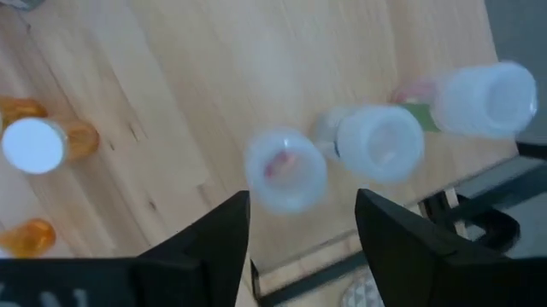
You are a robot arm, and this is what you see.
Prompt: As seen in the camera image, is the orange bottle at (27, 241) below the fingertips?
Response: Yes

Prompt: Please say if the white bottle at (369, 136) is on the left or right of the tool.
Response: right

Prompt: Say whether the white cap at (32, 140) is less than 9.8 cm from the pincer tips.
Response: No

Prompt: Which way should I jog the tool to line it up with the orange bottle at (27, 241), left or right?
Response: left

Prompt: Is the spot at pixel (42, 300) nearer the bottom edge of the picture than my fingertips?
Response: Yes

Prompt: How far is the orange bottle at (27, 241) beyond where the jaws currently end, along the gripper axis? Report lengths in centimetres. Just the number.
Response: 12.3

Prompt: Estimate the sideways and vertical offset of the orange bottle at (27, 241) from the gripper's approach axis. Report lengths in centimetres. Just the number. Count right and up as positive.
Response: [-25.1, -11.5]

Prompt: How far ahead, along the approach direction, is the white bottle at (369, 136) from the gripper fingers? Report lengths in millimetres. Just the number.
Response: 19

